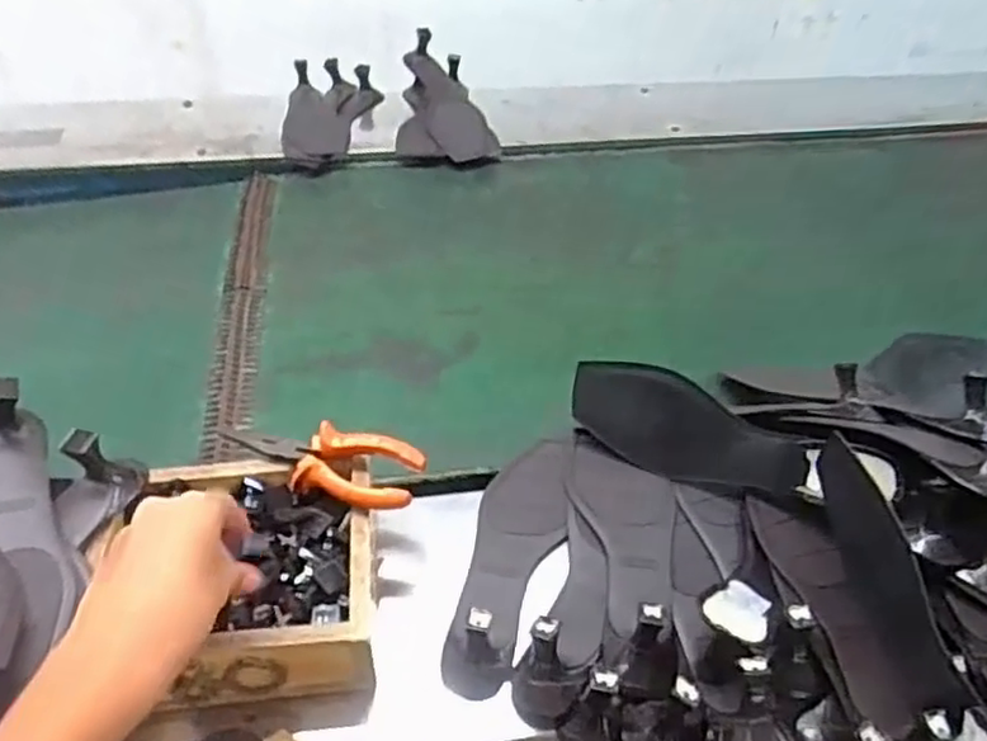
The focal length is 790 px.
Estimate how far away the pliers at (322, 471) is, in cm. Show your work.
Edges: (217, 430), (425, 467)
Actual size across the view: about 15.0 cm
Size in the image = sqrt((425 - 217)^2 + (467 - 430)^2) = 211 px
Depth = focal length * actual size / size in the image = 790 * 15.0 / 211 = 56.2 cm
